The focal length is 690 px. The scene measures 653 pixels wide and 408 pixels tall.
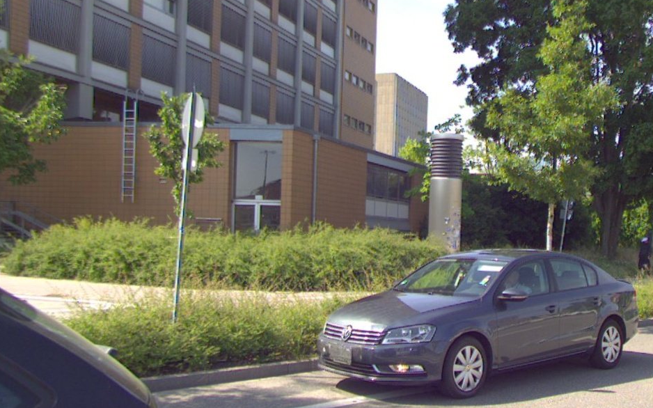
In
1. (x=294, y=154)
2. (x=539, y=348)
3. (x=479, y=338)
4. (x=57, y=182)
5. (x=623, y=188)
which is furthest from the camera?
(x=623, y=188)

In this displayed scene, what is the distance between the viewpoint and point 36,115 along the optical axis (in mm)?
24088

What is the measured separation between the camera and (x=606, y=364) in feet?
27.1

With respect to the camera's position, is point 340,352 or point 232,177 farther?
point 232,177

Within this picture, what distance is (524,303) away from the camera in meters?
7.27

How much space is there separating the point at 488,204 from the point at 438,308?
33710 mm

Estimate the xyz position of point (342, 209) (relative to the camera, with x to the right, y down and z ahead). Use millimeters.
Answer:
(698, 231, 28572)

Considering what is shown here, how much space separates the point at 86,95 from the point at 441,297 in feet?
93.7

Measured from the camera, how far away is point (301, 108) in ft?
169

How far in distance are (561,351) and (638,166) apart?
2556cm

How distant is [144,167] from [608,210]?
21751mm

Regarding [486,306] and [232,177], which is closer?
[486,306]

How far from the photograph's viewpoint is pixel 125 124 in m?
27.3

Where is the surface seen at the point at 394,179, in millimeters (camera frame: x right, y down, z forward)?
(3390, -1169, 33944)

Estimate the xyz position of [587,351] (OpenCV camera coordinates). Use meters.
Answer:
(3.13, 1.70, 7.95)

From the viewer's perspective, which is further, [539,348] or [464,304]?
[539,348]

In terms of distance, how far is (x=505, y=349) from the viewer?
7028mm

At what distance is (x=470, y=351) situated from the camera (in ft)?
21.9

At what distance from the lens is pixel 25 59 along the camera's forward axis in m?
7.12

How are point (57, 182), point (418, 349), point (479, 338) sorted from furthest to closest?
point (57, 182)
point (479, 338)
point (418, 349)

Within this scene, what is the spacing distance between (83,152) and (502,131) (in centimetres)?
1955

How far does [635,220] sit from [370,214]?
44984 millimetres

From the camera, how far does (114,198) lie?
2746 centimetres
